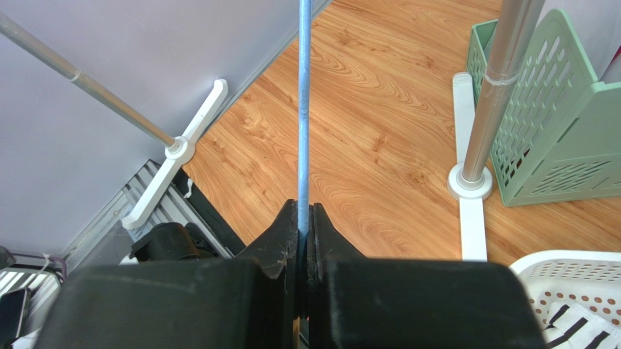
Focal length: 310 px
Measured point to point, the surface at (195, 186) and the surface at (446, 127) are 19.0in apart.
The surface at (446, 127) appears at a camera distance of 20.0in.
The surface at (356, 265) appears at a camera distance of 1.4in.
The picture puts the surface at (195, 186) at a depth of 25.1in.
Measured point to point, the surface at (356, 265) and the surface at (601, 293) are 19.3in apart.
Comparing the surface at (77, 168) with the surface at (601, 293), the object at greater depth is the surface at (77, 168).
